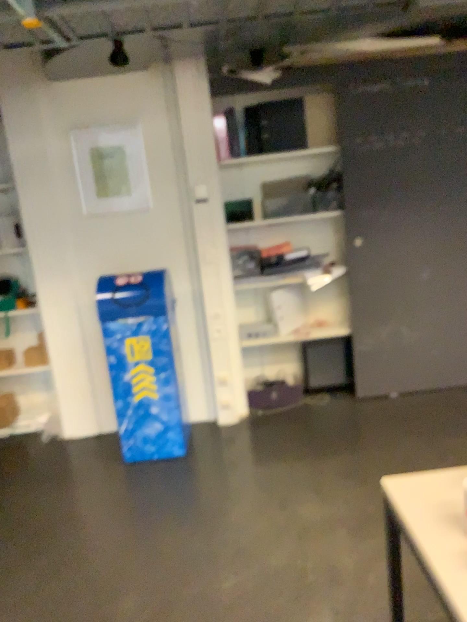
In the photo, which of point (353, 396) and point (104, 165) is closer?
point (104, 165)

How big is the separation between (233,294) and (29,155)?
151 centimetres

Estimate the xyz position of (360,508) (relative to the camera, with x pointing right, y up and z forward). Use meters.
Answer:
(0.57, -0.90, 2.39)

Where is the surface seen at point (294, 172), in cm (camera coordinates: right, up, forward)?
(40, 92, 357)

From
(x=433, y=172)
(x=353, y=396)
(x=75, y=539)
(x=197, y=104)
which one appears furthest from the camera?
(x=353, y=396)

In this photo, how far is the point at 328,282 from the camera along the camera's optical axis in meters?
3.61

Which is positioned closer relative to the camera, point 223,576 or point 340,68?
point 223,576

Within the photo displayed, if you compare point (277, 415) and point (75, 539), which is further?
point (277, 415)

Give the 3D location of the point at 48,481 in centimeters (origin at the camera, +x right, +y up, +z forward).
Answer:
(-103, -96, 294)

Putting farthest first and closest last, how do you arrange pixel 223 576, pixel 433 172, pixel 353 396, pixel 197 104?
pixel 353 396 → pixel 433 172 → pixel 197 104 → pixel 223 576

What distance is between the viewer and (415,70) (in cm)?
315

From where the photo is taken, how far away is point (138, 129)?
124 inches

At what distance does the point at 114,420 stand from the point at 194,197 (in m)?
1.53

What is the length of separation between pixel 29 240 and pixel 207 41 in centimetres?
164

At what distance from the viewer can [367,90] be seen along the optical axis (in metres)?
3.17

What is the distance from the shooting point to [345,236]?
11.0 feet

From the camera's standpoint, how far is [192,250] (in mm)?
3238

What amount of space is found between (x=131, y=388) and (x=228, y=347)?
2.36ft

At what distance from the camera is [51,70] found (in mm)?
2764

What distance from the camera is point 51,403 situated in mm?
3746

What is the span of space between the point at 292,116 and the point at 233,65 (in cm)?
47

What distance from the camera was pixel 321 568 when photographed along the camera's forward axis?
2.04 meters

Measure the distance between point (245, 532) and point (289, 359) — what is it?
1593 millimetres
